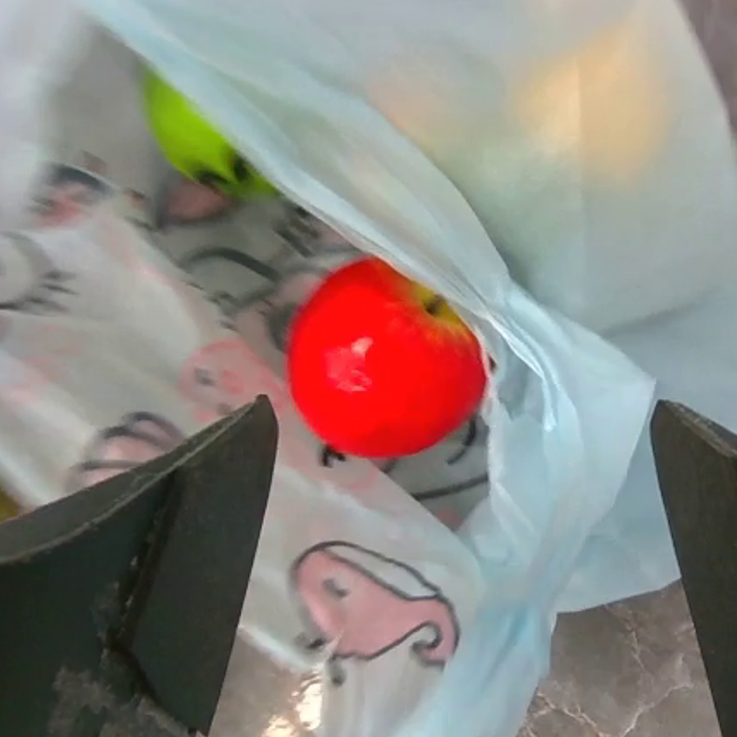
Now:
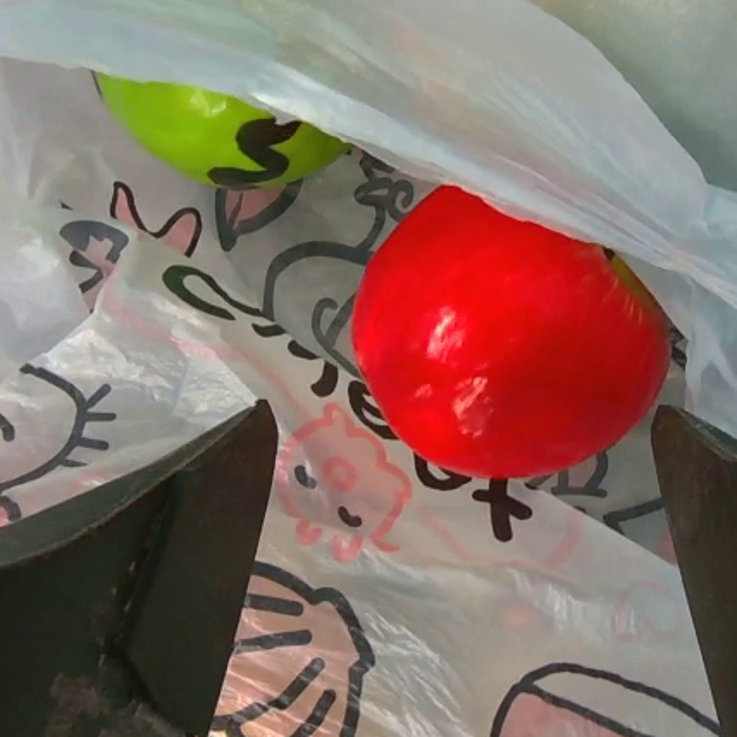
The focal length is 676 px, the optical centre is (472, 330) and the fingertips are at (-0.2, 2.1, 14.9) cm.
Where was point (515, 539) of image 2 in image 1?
[333, 468]
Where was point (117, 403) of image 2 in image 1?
[82, 286]
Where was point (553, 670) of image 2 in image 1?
[340, 544]
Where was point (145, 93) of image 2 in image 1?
[177, 100]
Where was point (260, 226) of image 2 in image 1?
[193, 224]
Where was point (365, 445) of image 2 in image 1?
[253, 368]
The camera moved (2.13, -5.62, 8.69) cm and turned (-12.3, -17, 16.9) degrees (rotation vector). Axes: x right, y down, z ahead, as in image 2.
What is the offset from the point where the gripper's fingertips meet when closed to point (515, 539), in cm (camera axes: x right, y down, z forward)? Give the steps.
In image 1: (333, 468)
Lens distortion: small
With the camera's turn undone = (333, 468) rotated by (12.3, 17, -16.9) degrees = (558, 325)
Disparity in y = 325 - 539 = -214 px
Pixels from centre = 325 - 330 = -5 px
Depth = (focal length * move down - pixels from centre * move ahead) / disparity = (676 * (-5.62) - (-5) * 8.69) / (-214) = (-3799.12 - (-43.45)) / (-214) = -3755.67 / (-214) = 17.5 cm
Right of the camera = (x - centre x) * depth / focal length = (515 - 472) * 17.5 / 676 = 1.1 cm
Down from the camera = (y - centre y) * depth / focal length = (539 - 330) * 17.5 / 676 = 5.4 cm
From the fingertips = (right, down, depth) - fingertips = (1.1, 5.4, 17.5) - (-0.2, 2.1, 14.9) = (1.3, 3.3, 2.6) cm
Between the fingers? no
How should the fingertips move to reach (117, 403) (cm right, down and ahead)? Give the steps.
In image 1: (82, 286)
Lens distortion: small
With the camera's turn undone = (82, 286) rotated by (12.3, 17, -16.9) degrees = (293, 229)
Disparity in x = 293 - 117 = 176 px
Pixels from centre = 293 - 472 = -179 px
Depth = (focal length * move right - pixels from centre * move ahead) / disparity = (676 * 2.13 - (-179) * 8.69) / 176 = (1439.88 - (-1555.51)) / 176 = 2995.39 / 176 = 17.0 cm
Right of the camera = (x - centre x) * depth / focal length = (117 - 472) * 17.0 / 676 = -8.9 cm
Down from the camera = (y - centre y) * depth / focal length = (403 - 330) * 17.0 / 676 = 1.8 cm
From the fingertips = (right, down, depth) - fingertips = (-8.9, 1.8, 17.0) - (-0.2, 2.1, 14.9) = (-8.7, -0.3, 2.1) cm
Between the fingers? no
